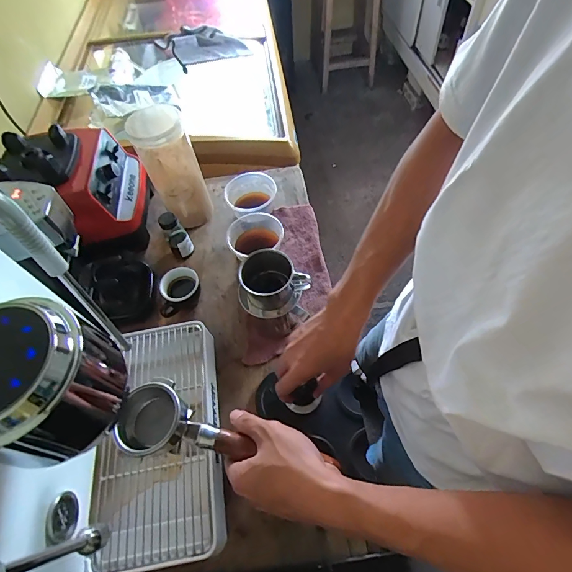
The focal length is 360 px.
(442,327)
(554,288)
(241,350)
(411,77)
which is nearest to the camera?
(554,288)

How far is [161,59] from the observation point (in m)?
1.121

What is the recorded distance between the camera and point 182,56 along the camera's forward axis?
1.061 metres

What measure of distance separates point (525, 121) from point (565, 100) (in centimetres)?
2.5

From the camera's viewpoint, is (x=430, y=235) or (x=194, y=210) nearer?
(x=430, y=235)

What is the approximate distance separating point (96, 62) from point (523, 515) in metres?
1.439

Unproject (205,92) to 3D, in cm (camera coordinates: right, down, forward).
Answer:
(-26.8, -64.2, 119.6)

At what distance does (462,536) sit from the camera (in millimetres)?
248

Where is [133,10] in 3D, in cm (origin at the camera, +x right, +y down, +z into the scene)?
(-57.3, -103.2, 135.4)

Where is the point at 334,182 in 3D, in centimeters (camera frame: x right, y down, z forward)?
(25.5, -54.1, 189.1)

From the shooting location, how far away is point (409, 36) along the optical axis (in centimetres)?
217.2

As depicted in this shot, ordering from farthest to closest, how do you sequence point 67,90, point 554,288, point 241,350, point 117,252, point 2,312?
point 67,90
point 117,252
point 241,350
point 2,312
point 554,288

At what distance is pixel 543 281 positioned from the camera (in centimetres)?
21.4

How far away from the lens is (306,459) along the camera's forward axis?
0.293 m

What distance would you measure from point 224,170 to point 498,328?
0.749 m

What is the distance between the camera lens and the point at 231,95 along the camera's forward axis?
1.287 meters

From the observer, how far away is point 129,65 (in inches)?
48.14

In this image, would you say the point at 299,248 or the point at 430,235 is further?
the point at 299,248

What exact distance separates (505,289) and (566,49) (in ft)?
0.457

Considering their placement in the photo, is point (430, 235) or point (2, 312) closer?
point (2, 312)

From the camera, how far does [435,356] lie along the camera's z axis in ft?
1.024

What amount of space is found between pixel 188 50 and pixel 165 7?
55.9 cm

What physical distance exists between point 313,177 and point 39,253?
171.7cm
